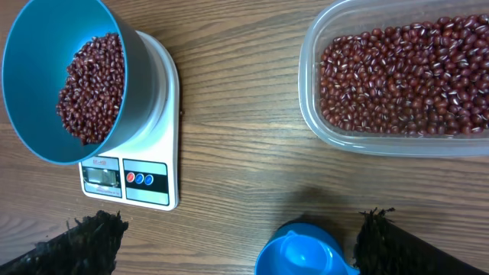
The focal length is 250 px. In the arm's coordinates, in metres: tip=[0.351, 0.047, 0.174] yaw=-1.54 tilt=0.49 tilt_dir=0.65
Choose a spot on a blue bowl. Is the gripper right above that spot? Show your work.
Blue bowl: pixel (56, 24)
Where the gripper would land: (292, 162)
Gap right in the image ≈ -0.248 m
Gap up in the image ≈ 0.150 m
Image right, in the arm's axes = (cos(yaw), sin(yaw)) = (cos(-1.54), sin(-1.54)) = (0.031, -1.000)
Image up, in the arm's axes = (-sin(yaw), cos(yaw)) = (1.000, 0.031)
Move = gap right × image right + gap up × image up = -0.248 × (0.031, -1.000) + 0.150 × (1.000, 0.031) = (0.142, 0.253) m
New position = tip + move = (0.351, 0.047) + (0.142, 0.253) = (0.493, 0.300) m
Distance to move = √(0.142² + 0.253²) = 0.290 m
Lined up (within 0.02 m)? 0.290 ≥ 0.02, so no
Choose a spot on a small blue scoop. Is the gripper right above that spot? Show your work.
Small blue scoop: pixel (301, 252)
Where the gripper would land: (292, 162)
Gap right in the image ≈ 0.012 m
Gap up in the image ≈ -0.096 m
Image right, in the arm's axes = (cos(yaw), sin(yaw)) = (cos(-1.54), sin(-1.54)) = (0.031, -1.000)
Image up, in the arm's axes = (-sin(yaw), cos(yaw)) = (1.000, 0.031)
Move = gap right × image right + gap up × image up = 0.012 × (0.031, -1.000) + (-0.096) × (1.000, 0.031) = (-0.096, -0.015) m
New position = tip + move = (0.351, 0.047) + (-0.096, -0.015) = (0.255, 0.032) m
Distance to move = √((-0.096)² + (-0.015)²) = 0.097 m
Lined up (within 0.02 m)? 0.097 ≥ 0.02, so no
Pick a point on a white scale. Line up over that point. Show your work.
White scale: pixel (130, 176)
Where the gripper would land: (292, 162)
Gap right in the image ≈ -0.204 m
Gap up in the image ≈ -0.026 m
Image right, in the arm's axes = (cos(yaw), sin(yaw)) = (cos(-1.54), sin(-1.54)) = (0.031, -1.000)
Image up, in the arm's axes = (-sin(yaw), cos(yaw)) = (1.000, 0.031)
Move = gap right × image right + gap up × image up = -0.204 × (0.031, -1.000) + (-0.026) × (1.000, 0.031) = (-0.032, 0.203) m
New position = tip + move = (0.351, 0.047) + (-0.032, 0.203) = (0.319, 0.250) m
Distance to move = √((-0.032)² + 0.203²) = 0.206 m
Lined up to begin with (within 0.02 m)? 0.206 ≥ 0.02, so no
